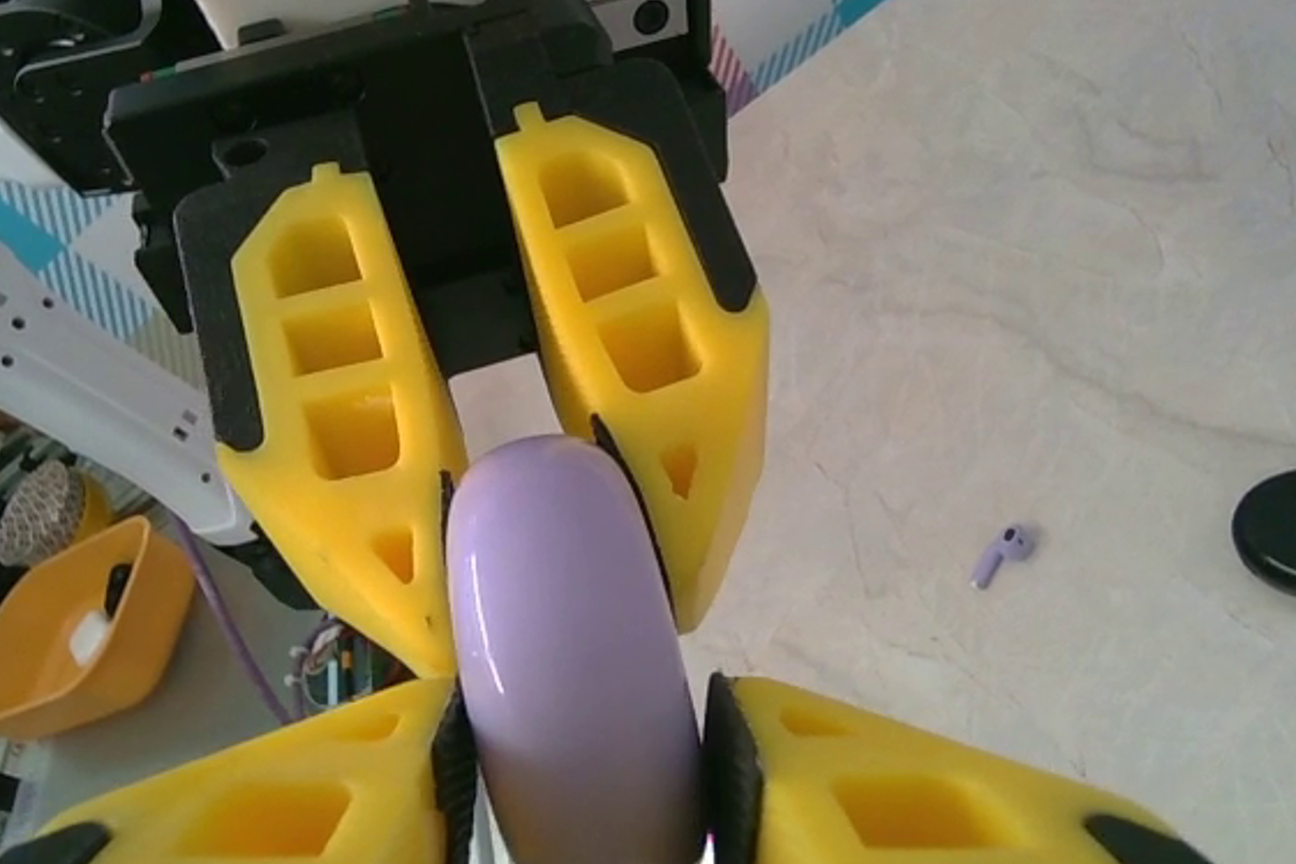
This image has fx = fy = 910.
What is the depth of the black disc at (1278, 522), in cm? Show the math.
Actual size: about 4.3 cm
Edge pixels: (1278, 474), (1278, 587)
Size in pixels = 587 - 474 = 113 px
Depth = focal length * actual size / size in pixels = 910 * 4.3 / 113 = 34.6 cm
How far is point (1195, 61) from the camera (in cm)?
48.6
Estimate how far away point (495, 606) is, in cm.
8.0
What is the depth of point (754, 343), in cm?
10.6
